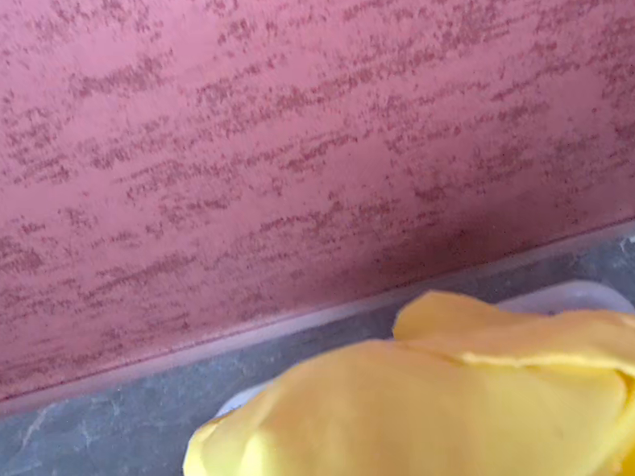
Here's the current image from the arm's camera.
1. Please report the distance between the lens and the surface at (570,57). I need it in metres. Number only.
0.433
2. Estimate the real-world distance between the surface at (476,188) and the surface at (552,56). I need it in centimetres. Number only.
14.0
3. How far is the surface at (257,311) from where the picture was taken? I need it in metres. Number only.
0.627
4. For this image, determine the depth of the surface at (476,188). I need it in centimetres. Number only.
52.6
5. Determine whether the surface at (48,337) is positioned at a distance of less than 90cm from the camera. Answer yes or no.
Yes
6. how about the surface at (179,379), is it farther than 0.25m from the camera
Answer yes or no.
Yes
